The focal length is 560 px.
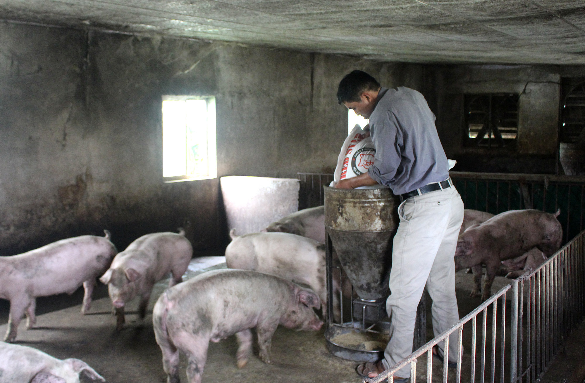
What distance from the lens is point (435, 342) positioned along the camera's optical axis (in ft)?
6.93

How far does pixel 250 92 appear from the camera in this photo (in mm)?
8180

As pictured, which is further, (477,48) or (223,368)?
(477,48)

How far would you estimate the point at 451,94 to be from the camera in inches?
465

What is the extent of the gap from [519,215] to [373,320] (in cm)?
219

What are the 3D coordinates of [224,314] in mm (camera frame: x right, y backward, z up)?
(-434, -3564, -784)

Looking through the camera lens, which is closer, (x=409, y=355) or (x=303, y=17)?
(x=409, y=355)

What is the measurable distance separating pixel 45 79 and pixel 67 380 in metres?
3.76

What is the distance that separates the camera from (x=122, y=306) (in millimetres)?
4449

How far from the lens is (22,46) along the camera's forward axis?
559cm

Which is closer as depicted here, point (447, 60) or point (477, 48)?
point (477, 48)

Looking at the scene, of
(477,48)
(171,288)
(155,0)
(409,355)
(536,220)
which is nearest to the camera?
(409,355)

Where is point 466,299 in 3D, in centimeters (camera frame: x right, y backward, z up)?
(165, -532, -103)

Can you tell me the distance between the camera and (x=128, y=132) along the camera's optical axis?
6.66m

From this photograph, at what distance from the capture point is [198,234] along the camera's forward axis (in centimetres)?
768

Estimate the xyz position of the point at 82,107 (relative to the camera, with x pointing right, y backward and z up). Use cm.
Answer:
(-231, -617, 93)

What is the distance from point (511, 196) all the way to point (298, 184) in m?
3.41

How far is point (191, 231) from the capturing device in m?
7.58

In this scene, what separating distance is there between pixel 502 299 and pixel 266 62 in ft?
20.4

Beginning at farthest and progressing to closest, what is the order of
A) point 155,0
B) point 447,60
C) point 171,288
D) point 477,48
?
point 447,60
point 477,48
point 155,0
point 171,288

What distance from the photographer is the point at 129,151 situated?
6688mm

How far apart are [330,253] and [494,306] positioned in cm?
144

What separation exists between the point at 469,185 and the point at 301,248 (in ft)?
14.4
